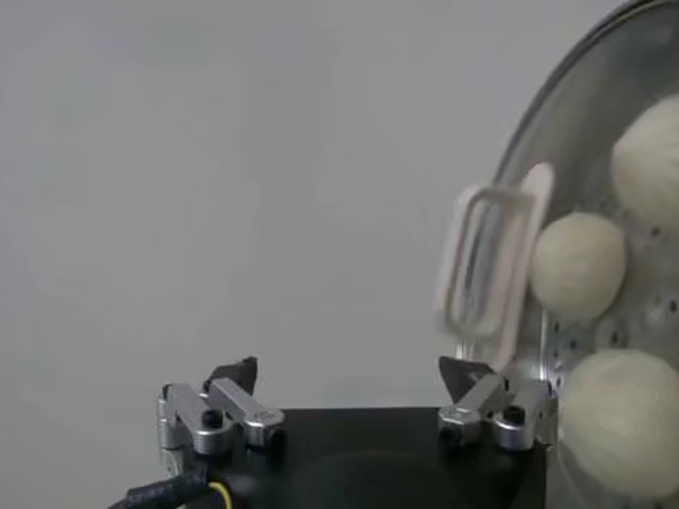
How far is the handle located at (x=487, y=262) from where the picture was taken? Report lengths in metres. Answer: 0.376
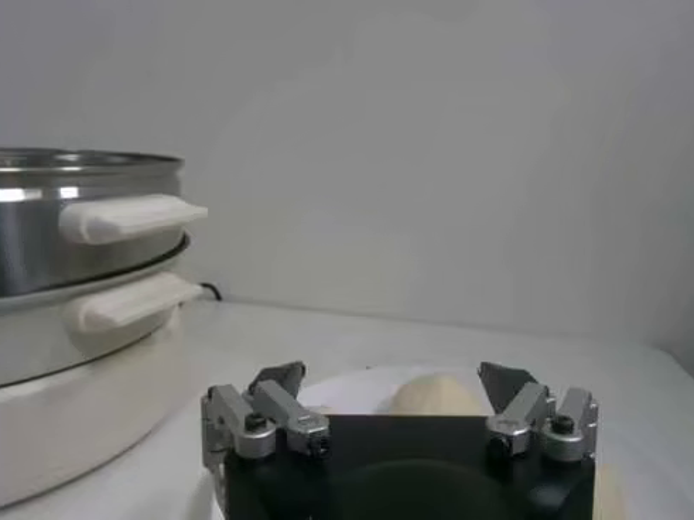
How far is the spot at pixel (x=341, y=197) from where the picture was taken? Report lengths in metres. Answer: 0.627
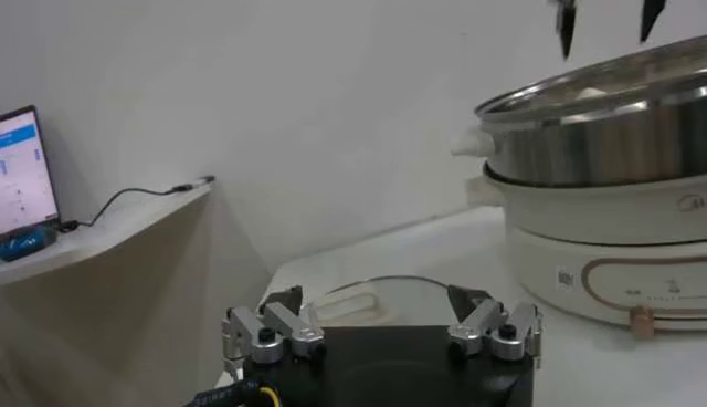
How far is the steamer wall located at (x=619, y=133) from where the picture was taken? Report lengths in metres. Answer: 0.270
